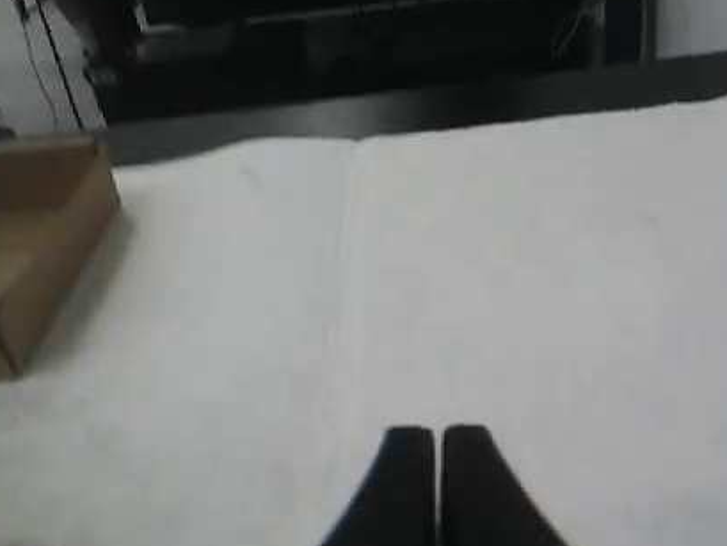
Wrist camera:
Depth comparison between point x=551, y=427 and point x=676, y=127: which is farther? Reply in plain English. Answer: Point x=676, y=127 is more distant.
I want to know how far point x=695, y=235 is from the camera. Answer in inches. Reply in plain English. Answer: 17in from the camera.
Can you tell how far point x=375, y=358 is from the camera, in inches? Reply in plain English. Answer: About 16in from the camera.
Camera distance of point x=649, y=280, in inches? Reply in plain English. Answer: The depth is 16in.
Which of these is closer to the viewer: point x=66, y=468 or point x=690, y=9? Reply in plain English. Answer: Going with point x=66, y=468.
What's the spatial distance between point x=375, y=358 and point x=66, y=468, in inches? Reply in plain English. Answer: roughly 5in
